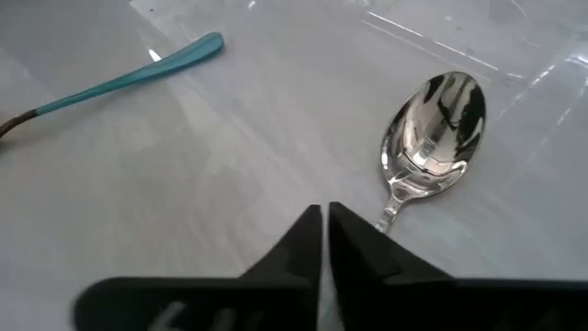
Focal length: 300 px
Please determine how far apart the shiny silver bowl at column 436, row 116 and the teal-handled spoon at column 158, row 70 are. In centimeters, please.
13.5cm

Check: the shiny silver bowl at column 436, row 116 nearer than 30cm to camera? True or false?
true

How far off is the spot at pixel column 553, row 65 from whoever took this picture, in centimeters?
13.2cm

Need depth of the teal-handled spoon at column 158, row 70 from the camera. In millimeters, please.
152mm

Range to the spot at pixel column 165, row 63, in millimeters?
154mm

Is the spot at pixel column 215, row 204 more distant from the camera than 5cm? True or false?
true

